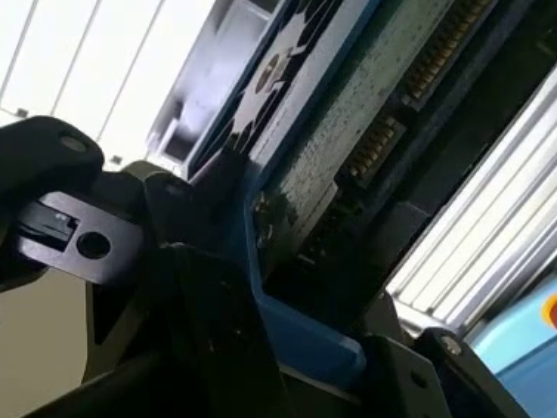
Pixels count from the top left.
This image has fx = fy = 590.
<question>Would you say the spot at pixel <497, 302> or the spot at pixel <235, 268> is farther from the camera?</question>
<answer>It would be the spot at pixel <497, 302>.</answer>
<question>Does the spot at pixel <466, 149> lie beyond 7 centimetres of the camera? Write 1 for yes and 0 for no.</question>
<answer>1</answer>
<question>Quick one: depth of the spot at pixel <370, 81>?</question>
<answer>Looks like 11.6 centimetres.</answer>
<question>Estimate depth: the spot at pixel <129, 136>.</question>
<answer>46.2 centimetres from the camera.</answer>
